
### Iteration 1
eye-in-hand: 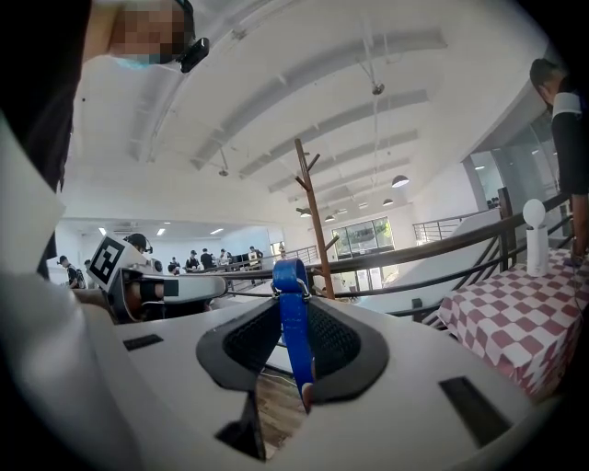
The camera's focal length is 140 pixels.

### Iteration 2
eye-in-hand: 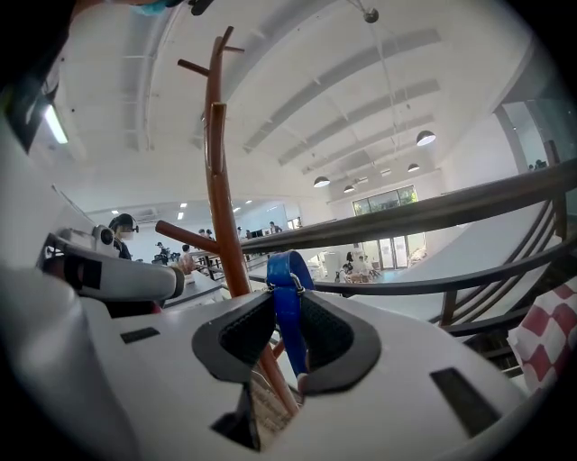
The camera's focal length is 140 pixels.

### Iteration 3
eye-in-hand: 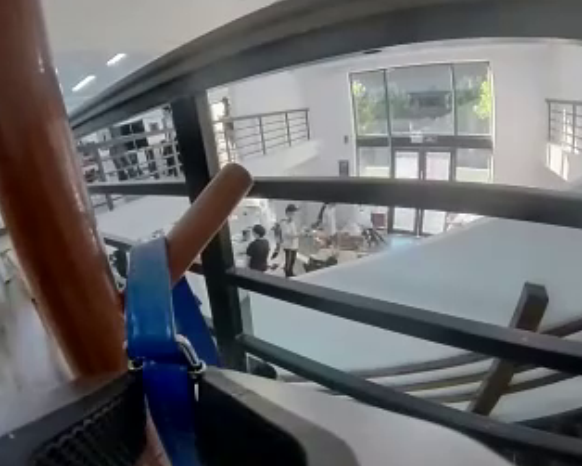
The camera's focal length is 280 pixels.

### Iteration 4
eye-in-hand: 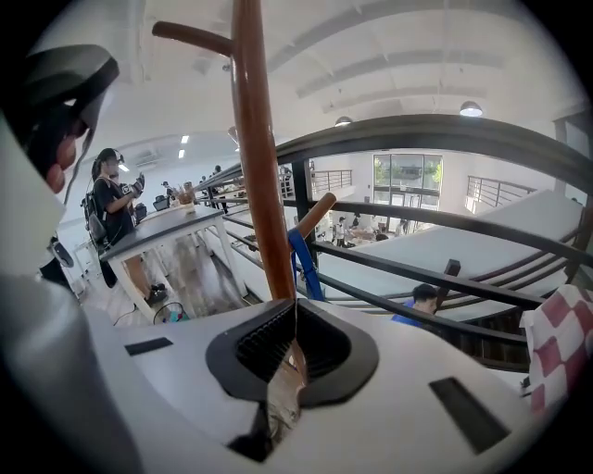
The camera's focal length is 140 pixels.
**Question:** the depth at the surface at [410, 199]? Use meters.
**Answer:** 4.96

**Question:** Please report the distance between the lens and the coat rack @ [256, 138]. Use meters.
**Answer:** 0.10

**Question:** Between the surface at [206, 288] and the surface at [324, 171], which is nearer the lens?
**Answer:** surface at [206, 288]

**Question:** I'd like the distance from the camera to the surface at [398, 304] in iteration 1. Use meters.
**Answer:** 1.83

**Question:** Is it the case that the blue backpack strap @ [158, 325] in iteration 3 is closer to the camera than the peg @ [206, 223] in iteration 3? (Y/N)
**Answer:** Y

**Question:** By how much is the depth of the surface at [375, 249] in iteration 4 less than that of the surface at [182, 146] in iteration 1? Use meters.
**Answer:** 0.37

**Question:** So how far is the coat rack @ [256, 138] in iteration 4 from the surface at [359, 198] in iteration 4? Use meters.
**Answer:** 7.24

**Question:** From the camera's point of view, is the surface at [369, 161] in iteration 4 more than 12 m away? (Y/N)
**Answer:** N

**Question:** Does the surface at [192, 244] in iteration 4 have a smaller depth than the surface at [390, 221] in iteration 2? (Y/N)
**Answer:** N

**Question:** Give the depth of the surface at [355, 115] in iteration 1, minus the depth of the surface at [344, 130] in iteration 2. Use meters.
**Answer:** -0.97

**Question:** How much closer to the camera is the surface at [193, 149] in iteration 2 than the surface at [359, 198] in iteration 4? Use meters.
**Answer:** 3.71

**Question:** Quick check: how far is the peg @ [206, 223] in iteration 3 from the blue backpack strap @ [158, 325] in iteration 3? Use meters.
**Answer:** 0.05

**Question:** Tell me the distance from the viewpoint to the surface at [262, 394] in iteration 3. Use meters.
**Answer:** 0.08

